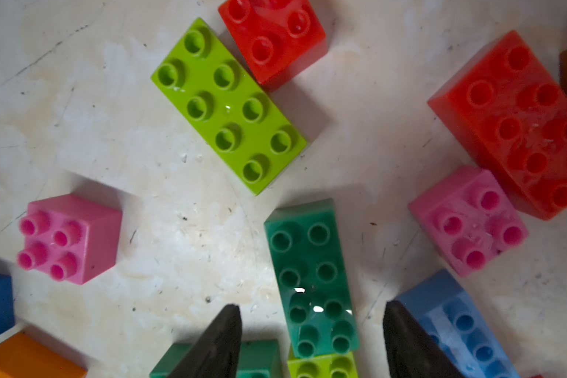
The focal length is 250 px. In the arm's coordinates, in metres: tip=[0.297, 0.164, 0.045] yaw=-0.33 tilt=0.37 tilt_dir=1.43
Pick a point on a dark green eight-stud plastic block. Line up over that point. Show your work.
Dark green eight-stud plastic block: pixel (309, 258)
Going straight down, the gripper lands at: (312, 307)
Gap right in the picture ≈ -0.001 m
Gap up in the picture ≈ 0.021 m
Picture right, in the arm's axes = (cos(yaw), sin(yaw)) = (cos(-0.33), sin(-0.33)) = (0.946, -0.324)
Picture up, in the arm's axes = (-sin(yaw), cos(yaw)) = (0.324, 0.946)
Move = gap right · picture right + gap up · picture up = -0.001 · (0.946, -0.324) + 0.021 · (0.324, 0.946) = (0.006, 0.020) m
Goal = tip + move = (0.297, 0.164) + (0.006, 0.020) = (0.303, 0.184) m
Distance to move = √(0.006² + 0.020²) = 0.021 m
Lined up before moving (within 0.02 m)? 0.021 ≥ 0.02, so no
